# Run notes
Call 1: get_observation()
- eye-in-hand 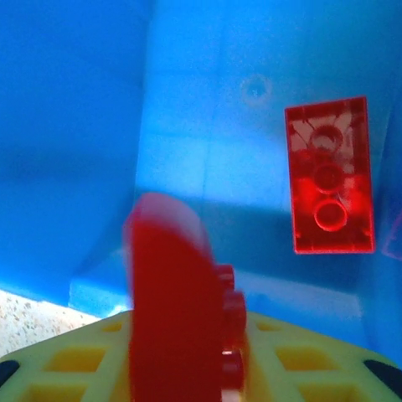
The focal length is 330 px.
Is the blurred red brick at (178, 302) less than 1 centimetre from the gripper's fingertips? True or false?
false
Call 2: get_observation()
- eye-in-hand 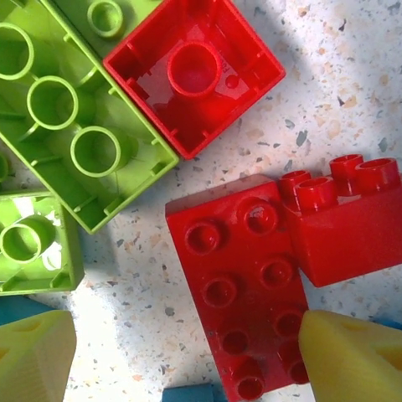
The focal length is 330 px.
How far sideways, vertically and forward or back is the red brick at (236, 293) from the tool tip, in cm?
1.4 to the right, 0.8 up, 0.4 forward
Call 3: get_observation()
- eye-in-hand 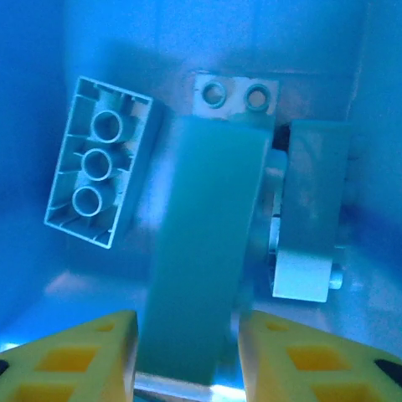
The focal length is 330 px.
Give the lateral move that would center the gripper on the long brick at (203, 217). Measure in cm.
0.4 to the right
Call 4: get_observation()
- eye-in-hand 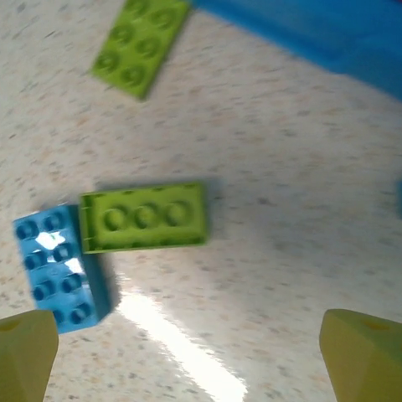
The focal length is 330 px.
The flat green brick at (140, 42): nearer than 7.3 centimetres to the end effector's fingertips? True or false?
false
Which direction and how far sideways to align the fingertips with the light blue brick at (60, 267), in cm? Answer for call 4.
6.4 to the left
